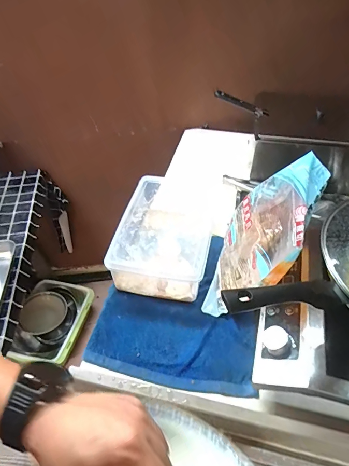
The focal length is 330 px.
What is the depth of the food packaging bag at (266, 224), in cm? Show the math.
Endpoints: (312, 152), (204, 313)
Real size ≈ 36.6 cm
Size in pixels = sqrt((312 - 204)^2 + (313 - 152)^2) = 194 px
Distance from the camera = focal length * real size / size in pixels = 330 * 36.6 / 194 = 62.3 cm
